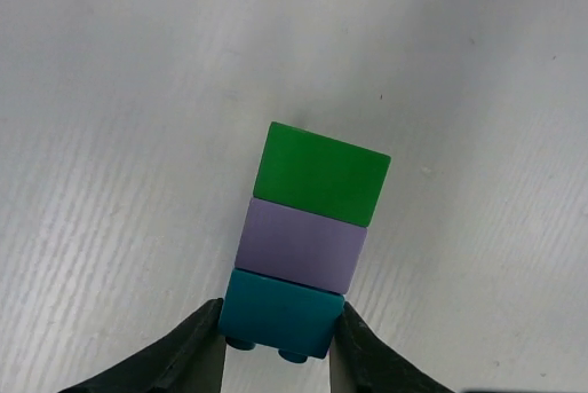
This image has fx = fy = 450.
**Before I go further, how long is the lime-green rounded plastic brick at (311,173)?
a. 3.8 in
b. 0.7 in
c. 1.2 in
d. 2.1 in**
c. 1.2 in

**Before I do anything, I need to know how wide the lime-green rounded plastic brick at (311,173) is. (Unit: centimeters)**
1.9 cm.

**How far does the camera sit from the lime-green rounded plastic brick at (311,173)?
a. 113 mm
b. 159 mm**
a. 113 mm

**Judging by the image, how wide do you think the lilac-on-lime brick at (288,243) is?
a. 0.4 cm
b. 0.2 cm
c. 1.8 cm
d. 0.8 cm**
c. 1.8 cm

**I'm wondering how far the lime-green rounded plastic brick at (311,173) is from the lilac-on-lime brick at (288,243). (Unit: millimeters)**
19 mm.

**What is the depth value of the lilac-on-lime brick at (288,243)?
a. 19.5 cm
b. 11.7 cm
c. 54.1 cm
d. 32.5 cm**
b. 11.7 cm

